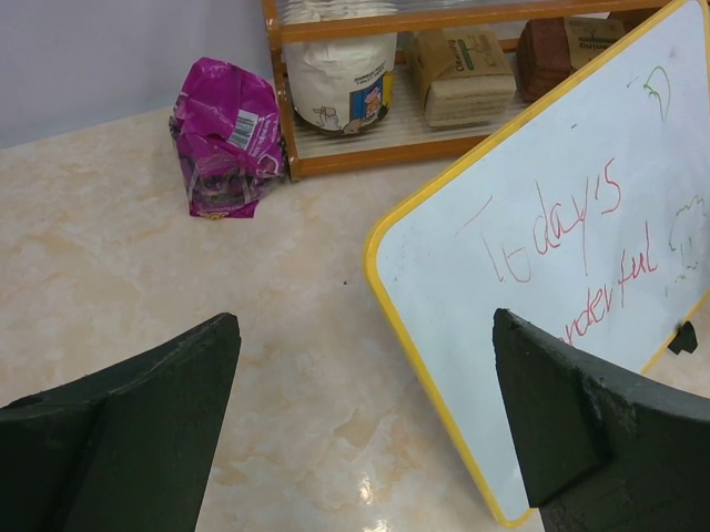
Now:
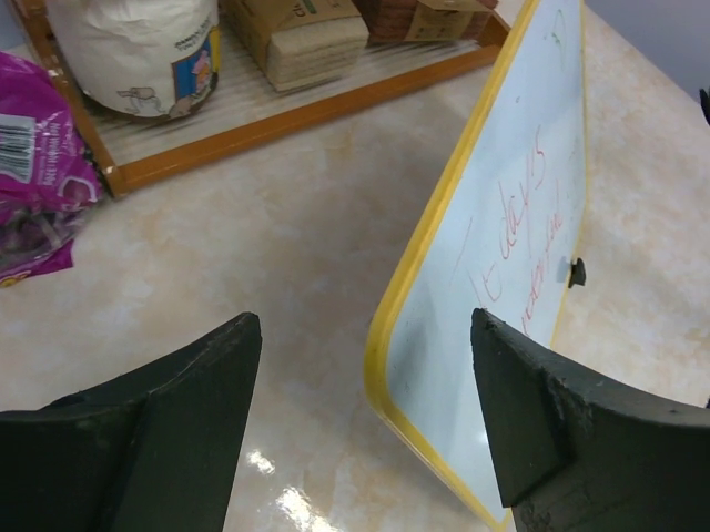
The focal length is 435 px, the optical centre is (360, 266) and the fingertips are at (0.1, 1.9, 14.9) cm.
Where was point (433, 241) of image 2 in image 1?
[435, 193]
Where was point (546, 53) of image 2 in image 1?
[629, 100]
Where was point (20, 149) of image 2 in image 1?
[245, 132]
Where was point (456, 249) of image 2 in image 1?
[467, 213]
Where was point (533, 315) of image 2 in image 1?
[586, 334]
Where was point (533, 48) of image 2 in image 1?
[603, 90]
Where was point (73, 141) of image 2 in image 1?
[275, 132]
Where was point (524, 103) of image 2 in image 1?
[584, 132]
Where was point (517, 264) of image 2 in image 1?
[560, 267]
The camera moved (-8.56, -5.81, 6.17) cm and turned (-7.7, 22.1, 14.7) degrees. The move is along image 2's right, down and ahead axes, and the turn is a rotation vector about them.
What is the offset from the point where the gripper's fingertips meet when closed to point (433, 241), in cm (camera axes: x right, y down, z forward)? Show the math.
Match in image 1: (435, 193)
Lens distortion: small
With the camera's turn undone = (435, 193) rotated by (7.7, -22.1, -14.7) degrees = (236, 134)
Parallax in x = 236 - 433 = -197 px
Pixels from centre = 236 - 360 = -124 px
Depth = (focal length × move right - pixels from centre × move ahead) / parallax = (435 × (-8.56) - (-124) × 6.17) / (-197) = (-3723.6 - (-765.08)) / (-197) = -2958.52 / (-197) = 15.0 cm
Right of the camera = (x - centre x) × depth / focal length = (433 - 360) × 15.0 / 435 = 2.5 cm
Down from the camera = (y - centre y) × depth / focal length = (241 - 266) × 15.0 / 435 = -0.9 cm
From the fingertips = (right, down, depth) - fingertips = (2.5, -0.9, 15.0) - (0.1, 1.9, 14.9) = (2.4, -2.8, 0.1) cm
If I closed now, would that point be between the fingertips? no
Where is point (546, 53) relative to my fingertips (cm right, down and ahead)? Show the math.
Match in image 1: (629, 100)
Lens distortion: small
With the camera's turn undone = (629, 100) rotated by (7.7, -22.1, -14.7) degrees = (393, 16)
Parallax in x = 393 - 546 = -153 px
Pixels from centre = 393 - 360 = 33 px
Depth = (focal length × move right - pixels from centre × move ahead) / parallax = (435 × (-8.56) - 33 × 6.17) / (-153) = (-3723.6 - 203.61) / (-153) = -3927.21 / (-153) = 25.7 cm
Right of the camera ≈ 11.1 cm
Down from the camera ≈ -12.7 cm
From the fingertips = (right, down, depth) - fingertips = (11.1, -12.7, 25.7) - (0.1, 1.9, 14.9) = (11.0, -14.6, 10.8) cm
If I closed now, would that point be between the fingertips? no
